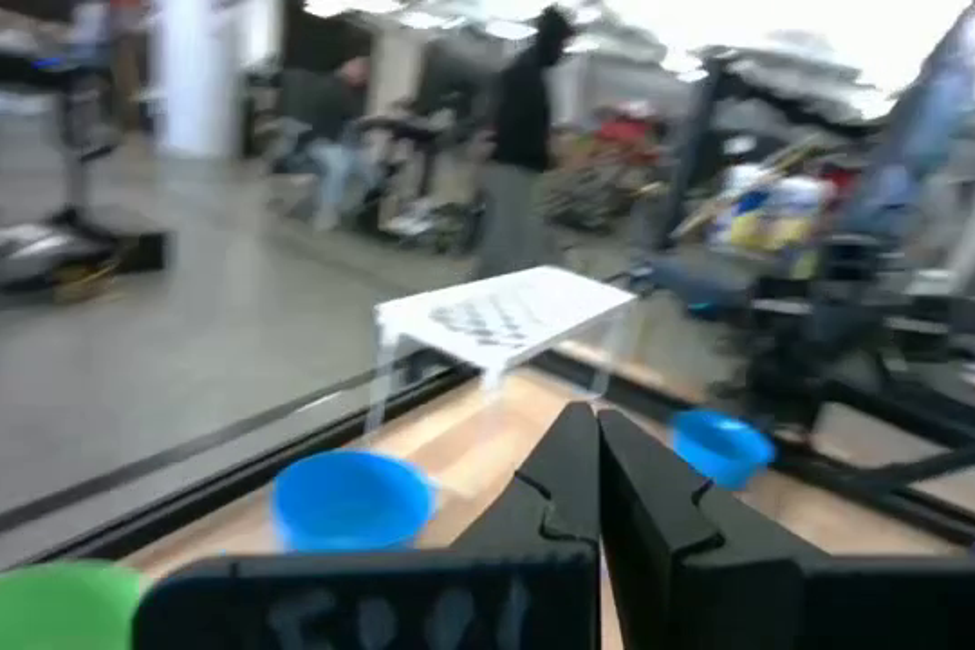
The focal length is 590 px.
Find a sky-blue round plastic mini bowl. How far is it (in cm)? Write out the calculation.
Position in the image: (352, 497)
Edge pixels: (273, 503), (434, 498)
Size in the image = √((434 - 273)² + (503 - 498)²) = 161 px
Physical size ≈ 11.7 cm
Depth = focal length × physical size / size in the image = 590 × 11.7 / 161 = 42.9 cm
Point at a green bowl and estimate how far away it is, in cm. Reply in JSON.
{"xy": [51, 605], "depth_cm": 32.5}
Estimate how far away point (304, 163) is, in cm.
403.6
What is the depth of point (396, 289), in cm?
327.7
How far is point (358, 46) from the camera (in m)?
4.102
